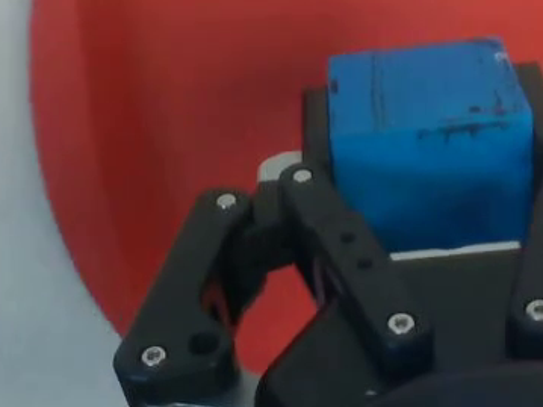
The spot at (x=453, y=285) is how far from the camera?
a: 39.1 cm
b: 24.2 cm
c: 63.1 cm
d: 15.0 cm
d
At what distance from the camera does the spot at (x=142, y=291) appear?
a: 8.7 cm
b: 18.2 cm
c: 38.2 cm
c
Can you measure the spot at (x=97, y=2) to the spot at (x=276, y=315)?
a: 31.1 cm
b: 16.2 cm
b
Has the spot at (x=276, y=315) got more than 30 cm of space between it and the camera?
a: No
b: Yes
b
Estimate the camera's range to the spot at (x=86, y=300).
a: 206.5 cm
b: 42.9 cm
c: 94.2 cm
b
